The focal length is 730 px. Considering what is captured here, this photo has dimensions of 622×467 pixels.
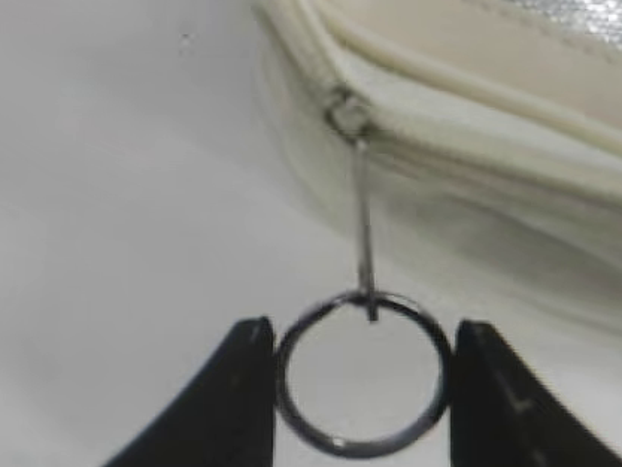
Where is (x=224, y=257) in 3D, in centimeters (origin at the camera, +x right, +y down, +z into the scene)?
(-2.6, 0.7, 22.7)

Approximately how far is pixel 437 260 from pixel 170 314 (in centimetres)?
8.1

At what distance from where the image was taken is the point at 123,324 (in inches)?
8.80

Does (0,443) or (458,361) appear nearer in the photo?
(458,361)

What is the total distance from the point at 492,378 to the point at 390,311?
0.122 m

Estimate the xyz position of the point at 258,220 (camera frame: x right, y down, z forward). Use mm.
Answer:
(-16, -4, 230)

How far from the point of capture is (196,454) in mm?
83

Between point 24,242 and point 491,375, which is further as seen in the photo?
point 24,242

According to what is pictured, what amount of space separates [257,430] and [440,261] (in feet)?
0.405

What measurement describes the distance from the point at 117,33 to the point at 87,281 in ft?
0.281

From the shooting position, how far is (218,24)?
0.250m

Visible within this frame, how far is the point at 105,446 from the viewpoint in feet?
0.703

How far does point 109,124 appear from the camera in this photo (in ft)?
0.793

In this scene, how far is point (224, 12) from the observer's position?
0.251 meters

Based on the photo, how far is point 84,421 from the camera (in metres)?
0.217

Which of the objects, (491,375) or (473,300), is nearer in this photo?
(491,375)

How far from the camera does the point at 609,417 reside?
0.680ft

